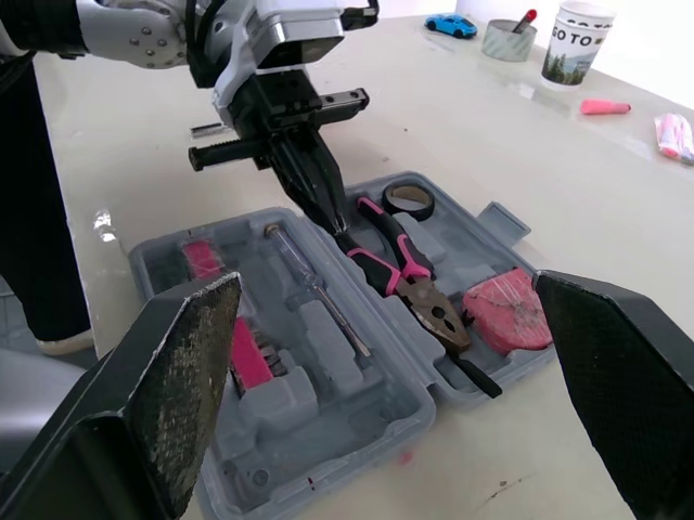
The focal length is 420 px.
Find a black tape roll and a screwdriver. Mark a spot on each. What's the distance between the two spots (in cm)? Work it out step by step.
Black tape roll: at (396, 194), depth ≈ 36.5 cm
Screwdriver: at (299, 264), depth ≈ 29.8 cm
Offset across the image ≈ 9.8 cm
Depth offset = 36.5 - 29.8 = 6.7 cm
Distance = √(offset across the image² + depth offset²) = √(9.8² + 6.7²) = 11.9 cm
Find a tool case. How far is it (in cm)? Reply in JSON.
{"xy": [307, 430], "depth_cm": 22.1}
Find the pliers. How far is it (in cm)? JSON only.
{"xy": [410, 282], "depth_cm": 29.2}
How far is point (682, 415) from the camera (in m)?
0.058
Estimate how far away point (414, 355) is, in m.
0.247
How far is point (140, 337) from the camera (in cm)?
6.5
